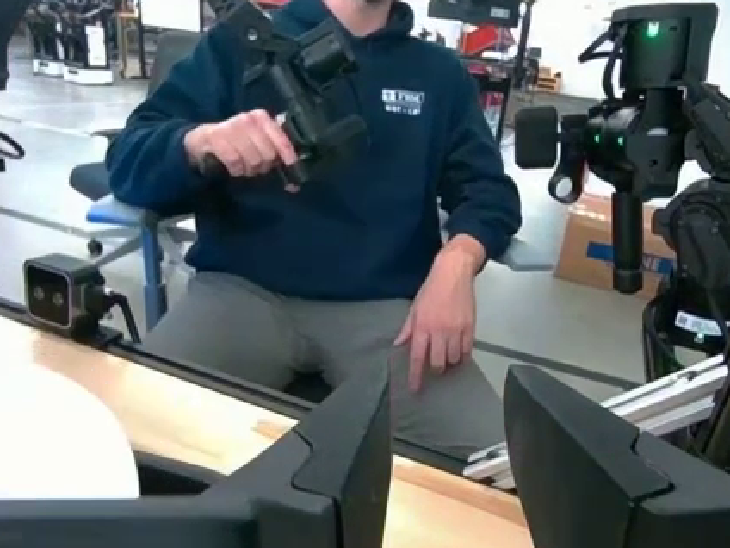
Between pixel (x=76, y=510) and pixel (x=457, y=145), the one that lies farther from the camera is pixel (x=457, y=145).
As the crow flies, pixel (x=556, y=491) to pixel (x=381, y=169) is 82 centimeters.
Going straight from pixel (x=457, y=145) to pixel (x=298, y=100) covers 42 centimeters.
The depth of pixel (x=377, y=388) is 9 centimeters.
